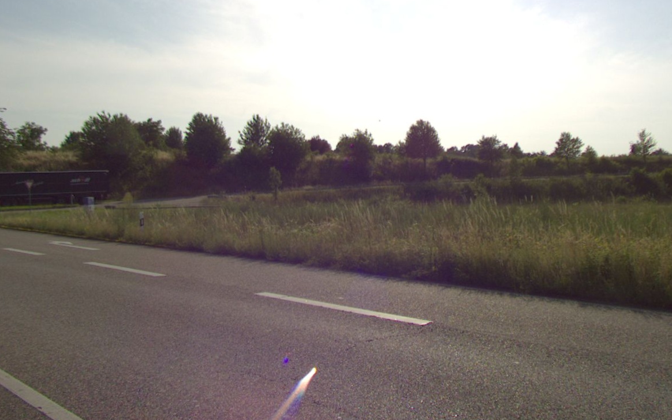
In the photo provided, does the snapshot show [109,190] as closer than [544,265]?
No

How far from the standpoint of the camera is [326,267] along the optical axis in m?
12.5

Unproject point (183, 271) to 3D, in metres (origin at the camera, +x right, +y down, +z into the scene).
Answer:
(-3.09, 1.21, 11.69)

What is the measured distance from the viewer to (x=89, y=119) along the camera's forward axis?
79135 millimetres

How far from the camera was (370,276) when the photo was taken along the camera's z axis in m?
11.1

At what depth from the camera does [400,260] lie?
36.7ft

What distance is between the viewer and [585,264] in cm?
896

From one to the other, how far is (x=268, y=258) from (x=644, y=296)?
8.31 m

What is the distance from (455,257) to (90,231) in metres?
16.6

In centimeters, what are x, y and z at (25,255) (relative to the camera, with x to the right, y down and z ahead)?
(-838, 118, 1551)

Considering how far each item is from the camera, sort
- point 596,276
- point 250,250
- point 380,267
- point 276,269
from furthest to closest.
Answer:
point 250,250
point 276,269
point 380,267
point 596,276

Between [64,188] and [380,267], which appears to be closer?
[380,267]

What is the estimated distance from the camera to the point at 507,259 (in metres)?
9.63

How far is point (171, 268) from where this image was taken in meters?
12.3

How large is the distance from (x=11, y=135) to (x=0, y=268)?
6928cm

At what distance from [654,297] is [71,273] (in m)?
10.2

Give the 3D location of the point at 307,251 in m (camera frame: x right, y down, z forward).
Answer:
(-0.66, 0.92, 13.36)

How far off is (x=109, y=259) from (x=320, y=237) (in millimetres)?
5267

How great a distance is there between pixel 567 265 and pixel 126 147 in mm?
77869

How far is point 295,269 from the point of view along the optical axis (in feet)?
39.9

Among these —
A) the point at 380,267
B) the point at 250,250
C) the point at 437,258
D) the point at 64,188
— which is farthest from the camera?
the point at 64,188

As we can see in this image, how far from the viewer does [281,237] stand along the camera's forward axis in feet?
47.5

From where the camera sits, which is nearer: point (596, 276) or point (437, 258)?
point (596, 276)
